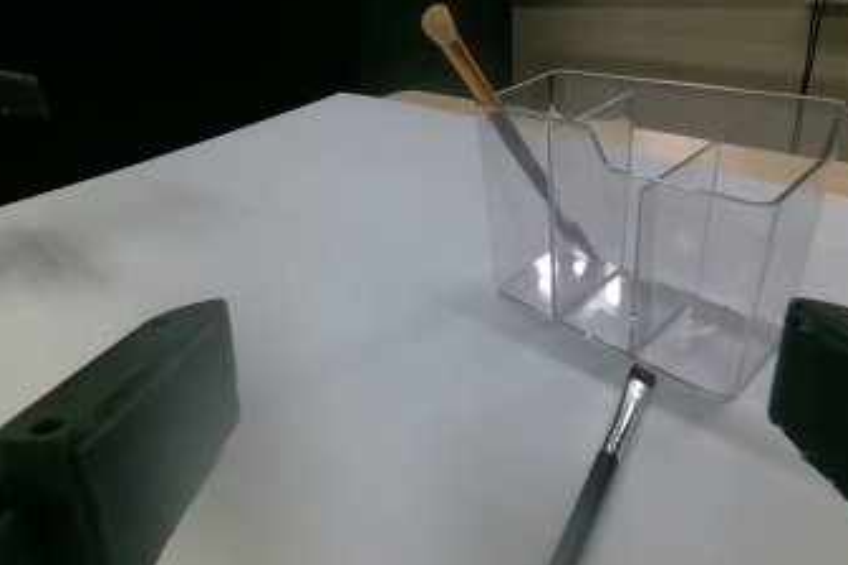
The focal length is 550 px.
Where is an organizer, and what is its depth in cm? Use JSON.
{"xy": [690, 278], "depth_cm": 19.3}
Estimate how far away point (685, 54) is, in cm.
141.6
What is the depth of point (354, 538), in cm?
18.2
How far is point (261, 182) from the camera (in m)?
0.465
